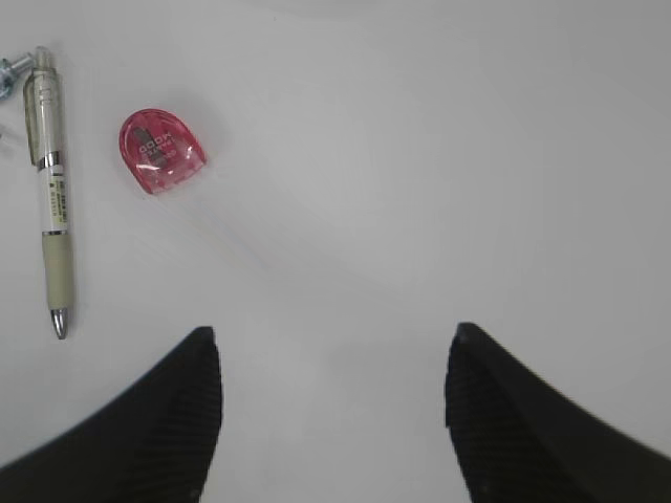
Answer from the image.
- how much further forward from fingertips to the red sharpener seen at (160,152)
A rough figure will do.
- 0.17 metres
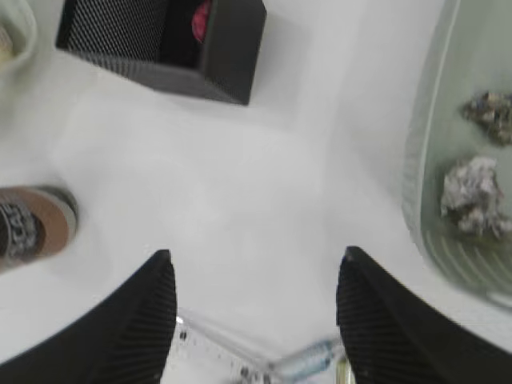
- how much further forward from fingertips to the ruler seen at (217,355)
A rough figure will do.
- 0.10 metres
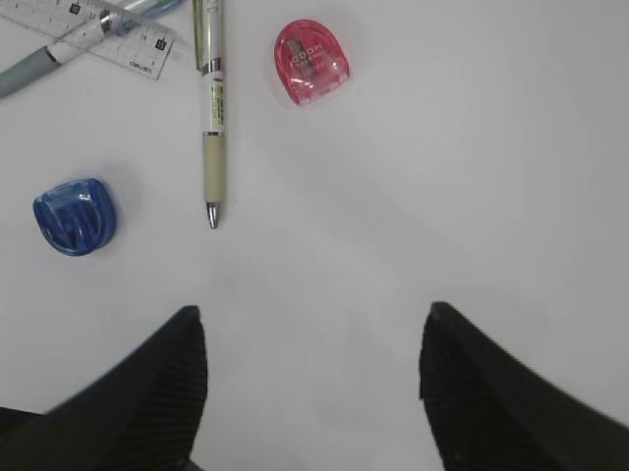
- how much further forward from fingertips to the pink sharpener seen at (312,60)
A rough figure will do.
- 0.18 metres
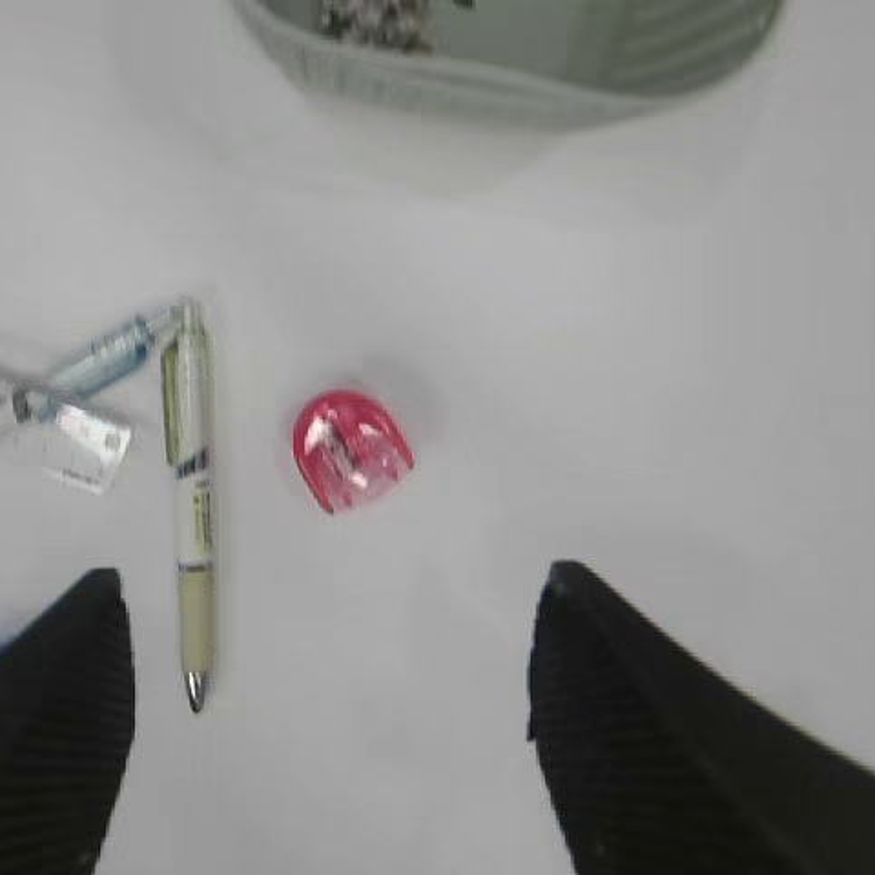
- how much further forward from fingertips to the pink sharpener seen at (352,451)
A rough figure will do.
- 0.17 metres
